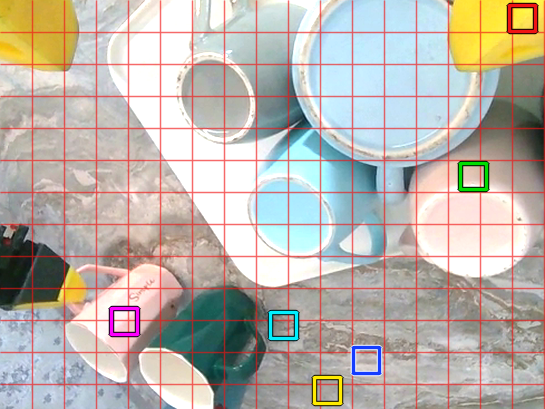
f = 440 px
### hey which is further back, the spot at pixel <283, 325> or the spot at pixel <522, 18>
The spot at pixel <283, 325> is farther.

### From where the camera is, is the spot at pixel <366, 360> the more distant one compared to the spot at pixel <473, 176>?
Yes.

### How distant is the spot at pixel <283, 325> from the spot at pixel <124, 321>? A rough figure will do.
Around 16 centimeters.

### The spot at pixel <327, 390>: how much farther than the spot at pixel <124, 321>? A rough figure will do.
The spot at pixel <327, 390> is 7 centimeters farther back.

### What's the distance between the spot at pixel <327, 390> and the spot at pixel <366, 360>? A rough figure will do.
Estimated: 8 centimeters.

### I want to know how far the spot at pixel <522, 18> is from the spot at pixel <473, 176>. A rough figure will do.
About 16 centimeters.

